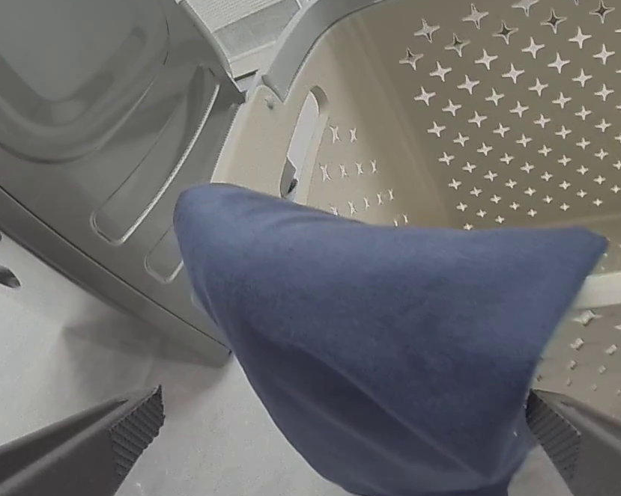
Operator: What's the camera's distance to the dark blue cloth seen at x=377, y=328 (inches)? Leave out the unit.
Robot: 3.9
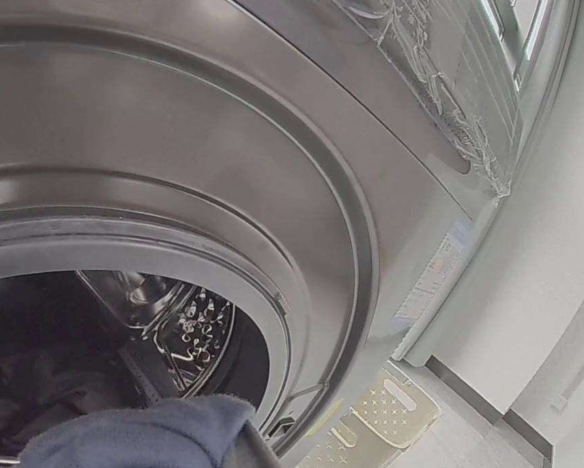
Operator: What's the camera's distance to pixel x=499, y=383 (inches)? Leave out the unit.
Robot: 78.8
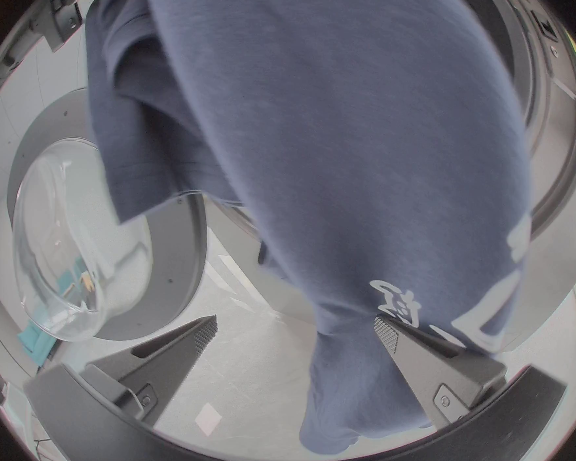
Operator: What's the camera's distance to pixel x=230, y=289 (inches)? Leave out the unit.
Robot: 25.8
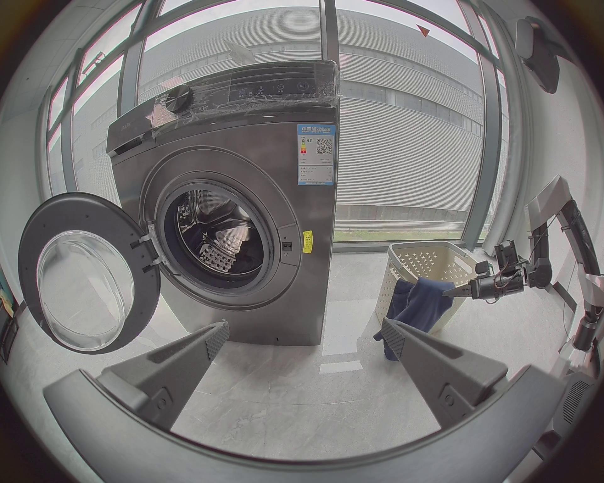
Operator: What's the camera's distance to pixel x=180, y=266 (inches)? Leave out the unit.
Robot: 16.1
